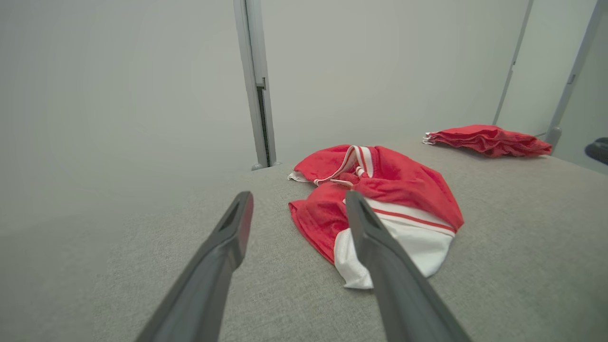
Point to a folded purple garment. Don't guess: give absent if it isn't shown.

absent

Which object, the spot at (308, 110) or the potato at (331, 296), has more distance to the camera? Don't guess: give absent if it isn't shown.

absent

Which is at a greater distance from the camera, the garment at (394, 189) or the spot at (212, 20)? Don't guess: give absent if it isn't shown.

spot at (212, 20)

